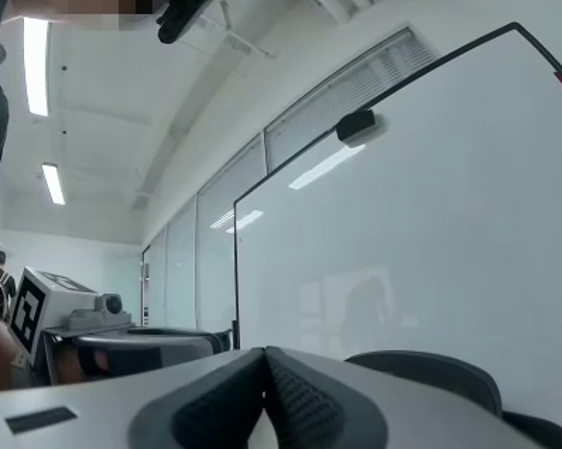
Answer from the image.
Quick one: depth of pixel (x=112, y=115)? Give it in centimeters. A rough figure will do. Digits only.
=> 220
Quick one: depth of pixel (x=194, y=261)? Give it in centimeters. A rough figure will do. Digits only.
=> 201
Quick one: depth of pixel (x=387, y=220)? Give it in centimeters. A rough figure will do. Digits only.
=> 48
